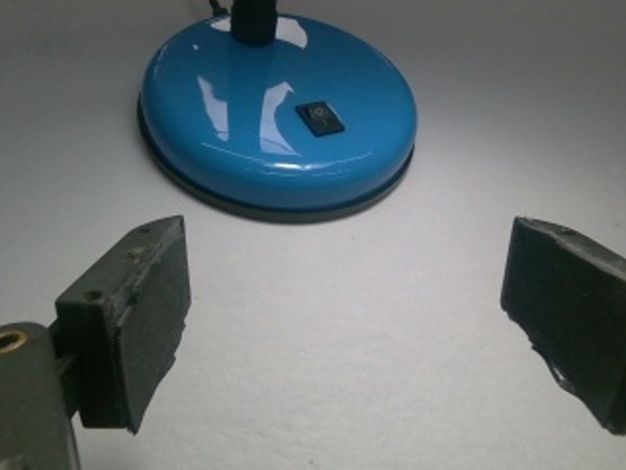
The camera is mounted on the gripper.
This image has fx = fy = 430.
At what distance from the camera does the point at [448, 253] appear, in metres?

Approx. 0.19 metres

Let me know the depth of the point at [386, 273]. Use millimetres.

Approx. 175 millimetres

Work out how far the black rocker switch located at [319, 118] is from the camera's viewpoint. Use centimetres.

Approx. 19 centimetres

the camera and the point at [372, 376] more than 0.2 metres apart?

Nope

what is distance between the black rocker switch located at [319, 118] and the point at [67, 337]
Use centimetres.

Approx. 15 centimetres

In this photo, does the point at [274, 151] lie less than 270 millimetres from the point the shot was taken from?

Yep

